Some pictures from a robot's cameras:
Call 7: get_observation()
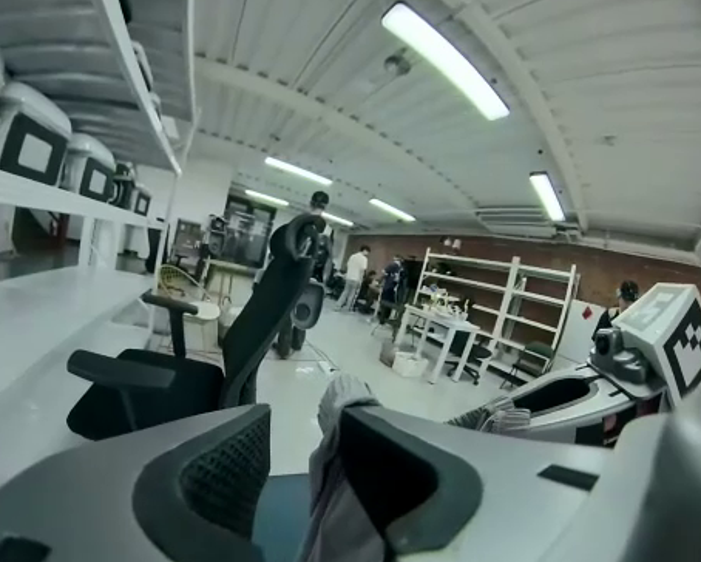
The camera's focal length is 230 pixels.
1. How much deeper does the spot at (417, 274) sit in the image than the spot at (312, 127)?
~2.26 m
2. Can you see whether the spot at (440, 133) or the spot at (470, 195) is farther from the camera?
the spot at (470, 195)
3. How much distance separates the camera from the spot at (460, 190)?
~3.87 m
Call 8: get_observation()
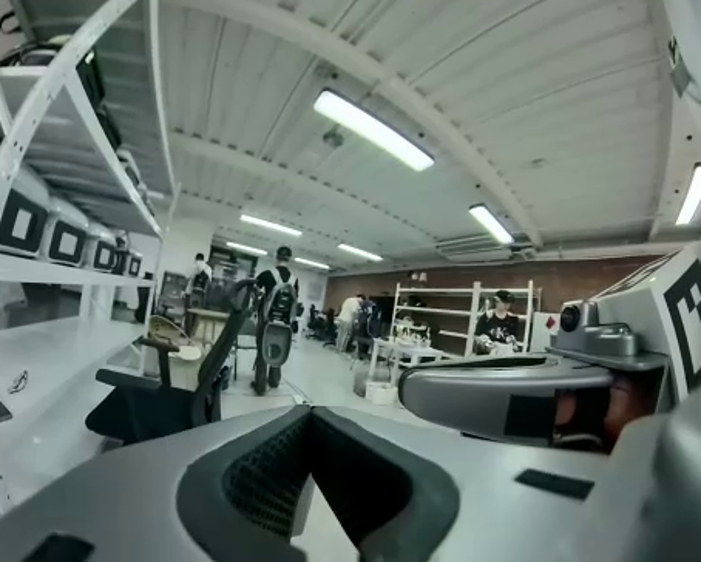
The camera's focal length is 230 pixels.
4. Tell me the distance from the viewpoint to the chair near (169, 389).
~0.97 m
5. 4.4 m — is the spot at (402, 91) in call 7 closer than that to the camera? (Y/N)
Y
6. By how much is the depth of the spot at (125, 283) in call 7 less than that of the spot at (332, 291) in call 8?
4.63 m
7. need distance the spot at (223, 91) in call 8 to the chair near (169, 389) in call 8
~2.56 m
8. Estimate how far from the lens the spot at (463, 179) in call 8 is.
~2.72 m
